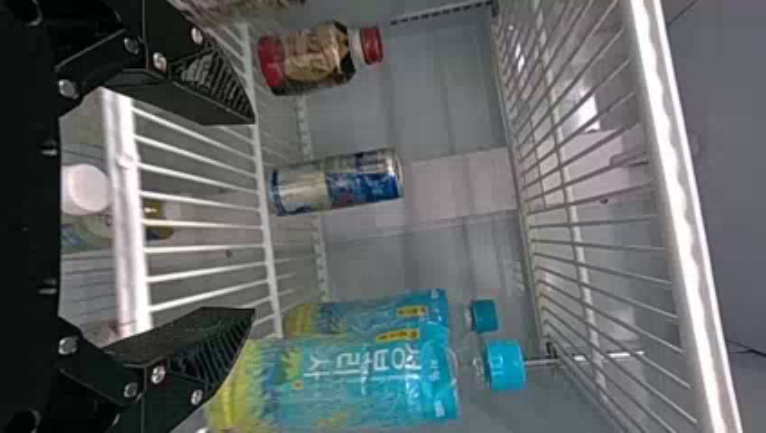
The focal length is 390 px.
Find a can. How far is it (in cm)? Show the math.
Location: (347, 181)
Opposite edges: (269, 193), (399, 172)
Size in the image = √((399 - 269)² + (193 - 172)²) = 132 px
Actual size ≈ 12.9 cm
Distance = focal length · actual size / size in the image = 390 · 12.9 / 132 = 38.1 cm
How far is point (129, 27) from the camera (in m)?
0.107
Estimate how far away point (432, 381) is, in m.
0.231
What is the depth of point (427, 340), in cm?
24.6
